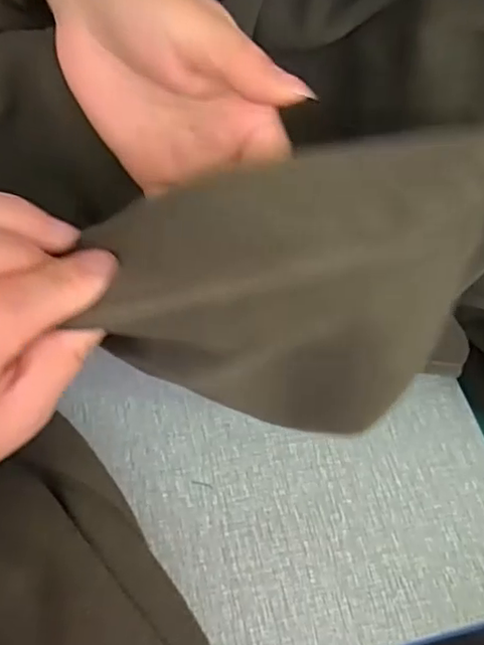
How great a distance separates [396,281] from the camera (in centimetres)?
22.7

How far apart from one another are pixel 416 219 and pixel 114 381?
269mm

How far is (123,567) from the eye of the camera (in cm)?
31.8

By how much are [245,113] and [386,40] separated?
13.3cm

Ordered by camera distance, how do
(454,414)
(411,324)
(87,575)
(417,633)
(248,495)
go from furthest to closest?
(454,414), (248,495), (417,633), (87,575), (411,324)

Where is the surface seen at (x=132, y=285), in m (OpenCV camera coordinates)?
(-0.034, -0.011, 0.197)

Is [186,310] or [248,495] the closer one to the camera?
[186,310]

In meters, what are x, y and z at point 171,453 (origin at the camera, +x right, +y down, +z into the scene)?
(-0.046, 0.085, 0.406)

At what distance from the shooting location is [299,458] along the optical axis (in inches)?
16.02

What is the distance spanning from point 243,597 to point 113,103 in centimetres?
26.8

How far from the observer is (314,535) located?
0.376 meters

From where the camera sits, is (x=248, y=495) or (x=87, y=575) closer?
(x=87, y=575)

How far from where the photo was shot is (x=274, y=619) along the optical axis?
0.346m

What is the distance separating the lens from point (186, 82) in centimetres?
24.6

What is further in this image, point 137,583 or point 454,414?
point 454,414

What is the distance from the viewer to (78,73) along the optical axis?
279 millimetres

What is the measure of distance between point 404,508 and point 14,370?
271 millimetres

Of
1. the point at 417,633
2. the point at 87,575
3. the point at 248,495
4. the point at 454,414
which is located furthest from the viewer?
the point at 454,414

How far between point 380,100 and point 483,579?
28.3 cm

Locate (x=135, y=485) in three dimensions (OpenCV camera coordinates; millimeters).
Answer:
(-67, 102, 392)

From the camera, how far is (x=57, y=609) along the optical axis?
11.84 inches

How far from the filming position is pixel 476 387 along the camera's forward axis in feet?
1.435

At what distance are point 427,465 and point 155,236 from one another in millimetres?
286
